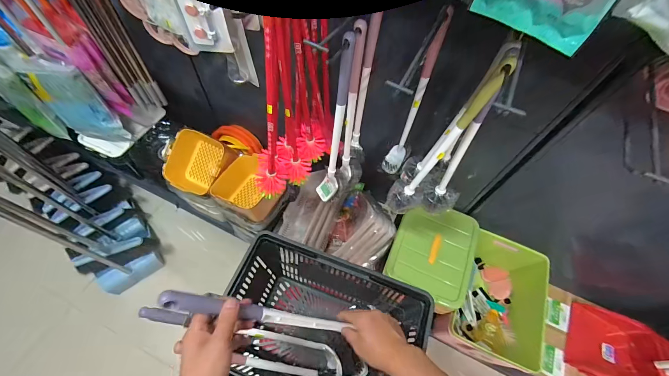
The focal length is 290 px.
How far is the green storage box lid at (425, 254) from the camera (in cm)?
104.0
